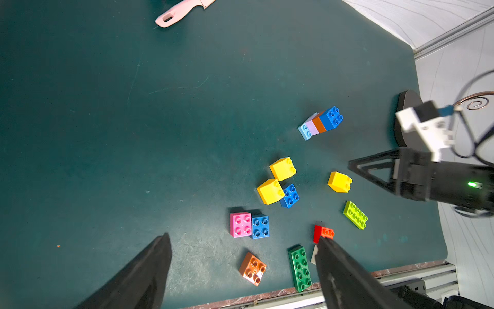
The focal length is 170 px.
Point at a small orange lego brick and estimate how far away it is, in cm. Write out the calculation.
Pixel: (253, 267)
Endpoints: (241, 263), (263, 274)
Size in the image = √((263 − 241)² + (274 − 263)²) = 25 px
Physical size ≈ 3.8 cm
Depth = focal length × physical size / size in the image = 170 × 3.8 / 25 = 25.8 cm
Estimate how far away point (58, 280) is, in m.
0.199
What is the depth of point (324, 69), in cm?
42.6
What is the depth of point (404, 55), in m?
0.609
